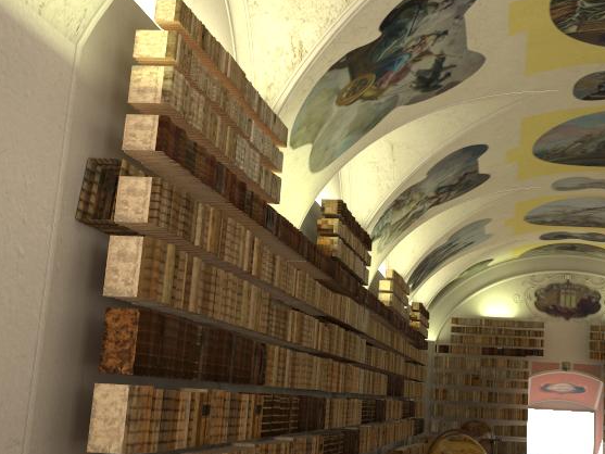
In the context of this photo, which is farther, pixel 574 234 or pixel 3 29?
pixel 574 234

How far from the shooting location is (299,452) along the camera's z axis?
12979mm

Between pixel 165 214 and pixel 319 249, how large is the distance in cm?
638

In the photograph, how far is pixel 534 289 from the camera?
35.6 meters

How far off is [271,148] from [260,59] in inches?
57.3

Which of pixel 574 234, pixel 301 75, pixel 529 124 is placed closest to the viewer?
pixel 301 75

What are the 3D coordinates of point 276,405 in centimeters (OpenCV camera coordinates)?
(-29, 208, 1139)

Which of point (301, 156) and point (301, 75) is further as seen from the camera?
point (301, 156)

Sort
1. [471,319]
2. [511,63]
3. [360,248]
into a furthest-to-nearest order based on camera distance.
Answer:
[471,319] → [360,248] → [511,63]

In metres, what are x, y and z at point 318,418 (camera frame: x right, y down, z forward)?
(0.25, 2.80, 14.23)

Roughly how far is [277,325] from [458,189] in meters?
11.6

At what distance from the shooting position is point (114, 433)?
718cm

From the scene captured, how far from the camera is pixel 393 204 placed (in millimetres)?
19764

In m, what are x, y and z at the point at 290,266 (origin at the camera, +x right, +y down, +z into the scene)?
(-0.14, 0.49, 11.97)

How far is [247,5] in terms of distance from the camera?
11.2 m

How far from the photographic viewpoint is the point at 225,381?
933 centimetres

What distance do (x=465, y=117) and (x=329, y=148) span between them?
4.41m

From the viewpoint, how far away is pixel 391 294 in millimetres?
22784

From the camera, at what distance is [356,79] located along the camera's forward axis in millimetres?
12898

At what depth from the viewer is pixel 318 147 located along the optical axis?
45.1 feet

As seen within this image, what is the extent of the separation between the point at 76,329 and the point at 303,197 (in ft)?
23.3

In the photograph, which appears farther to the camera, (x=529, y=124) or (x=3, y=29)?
(x=529, y=124)

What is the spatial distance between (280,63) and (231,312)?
344 centimetres
